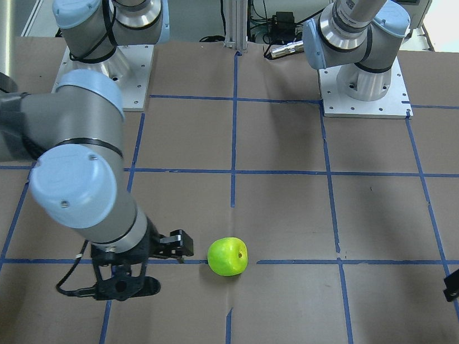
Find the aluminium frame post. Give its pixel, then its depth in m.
(236, 37), 1.160 m
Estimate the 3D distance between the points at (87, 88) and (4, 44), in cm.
13.0
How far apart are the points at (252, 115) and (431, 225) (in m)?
0.54
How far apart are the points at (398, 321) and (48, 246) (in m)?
0.77
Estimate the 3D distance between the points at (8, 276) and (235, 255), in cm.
47.7
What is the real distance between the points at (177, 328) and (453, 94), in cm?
99.8
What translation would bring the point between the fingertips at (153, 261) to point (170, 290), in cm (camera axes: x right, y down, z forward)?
-0.3, 8.0, 13.6
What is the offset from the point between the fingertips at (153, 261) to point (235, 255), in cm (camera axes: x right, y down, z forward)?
13.5, 0.4, 11.1
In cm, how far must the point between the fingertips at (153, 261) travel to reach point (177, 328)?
17.9
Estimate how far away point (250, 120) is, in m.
1.05
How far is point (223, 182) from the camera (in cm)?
95.3
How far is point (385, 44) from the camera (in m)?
0.95
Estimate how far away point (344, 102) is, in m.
1.09
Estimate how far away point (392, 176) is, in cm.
98.6
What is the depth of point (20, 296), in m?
0.80
